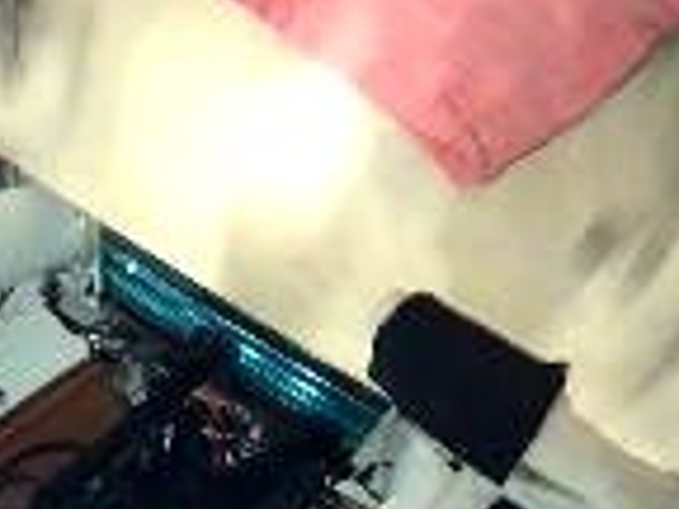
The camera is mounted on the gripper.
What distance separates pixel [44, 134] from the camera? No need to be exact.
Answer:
25 centimetres
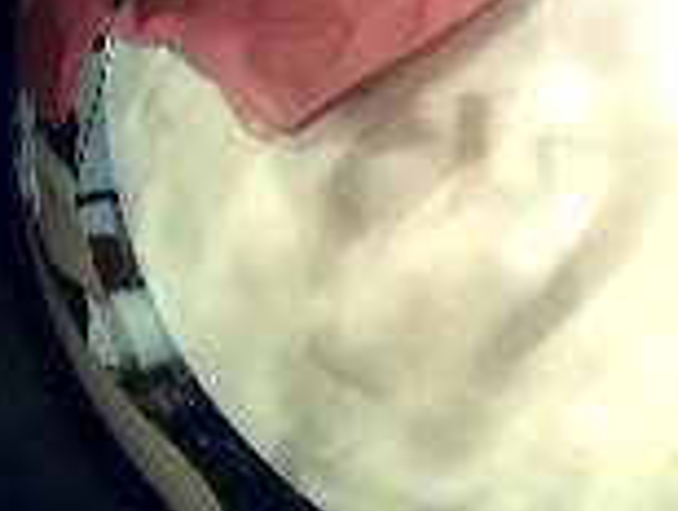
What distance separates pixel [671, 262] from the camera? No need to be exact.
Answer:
17 centimetres
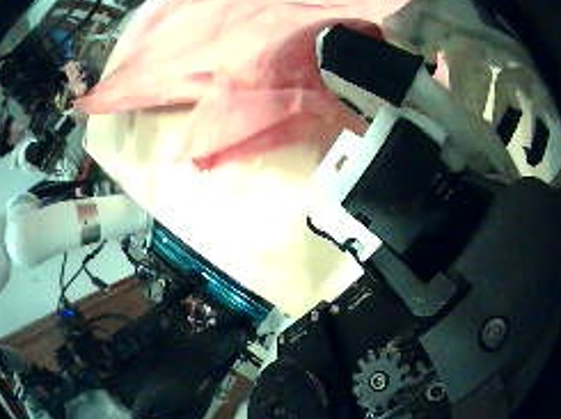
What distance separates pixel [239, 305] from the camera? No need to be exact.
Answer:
30 centimetres
